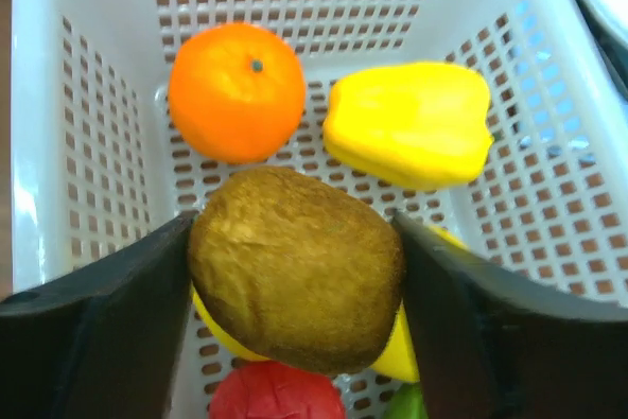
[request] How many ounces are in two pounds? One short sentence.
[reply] There are 32 ounces in two pounds.
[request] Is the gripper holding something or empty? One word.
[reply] Holding
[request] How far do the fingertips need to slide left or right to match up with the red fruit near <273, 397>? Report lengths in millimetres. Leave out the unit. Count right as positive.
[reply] -9
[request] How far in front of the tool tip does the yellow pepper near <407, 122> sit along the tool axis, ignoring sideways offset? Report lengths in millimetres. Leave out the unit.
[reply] 85
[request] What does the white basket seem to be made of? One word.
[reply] Plastic
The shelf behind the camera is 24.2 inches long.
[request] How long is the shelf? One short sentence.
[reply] The shelf is 24.2 inches long.
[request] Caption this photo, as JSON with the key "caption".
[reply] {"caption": "A gripper holds a brown, rounded object above colorful produce in a white basket"}
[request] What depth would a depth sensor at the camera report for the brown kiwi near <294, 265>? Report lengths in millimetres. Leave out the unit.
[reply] 107
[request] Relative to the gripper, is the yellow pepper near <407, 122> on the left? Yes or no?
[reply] No.
